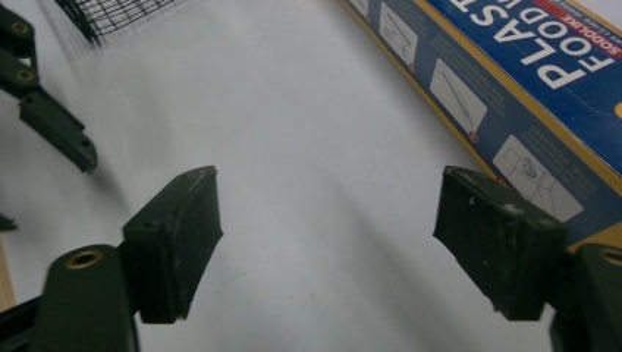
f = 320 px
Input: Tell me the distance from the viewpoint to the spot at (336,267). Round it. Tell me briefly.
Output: From where the picture was taken, the spot at (336,267) is about 6 inches away.
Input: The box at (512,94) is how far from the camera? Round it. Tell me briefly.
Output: The box at (512,94) appears at a camera distance of 5 inches.
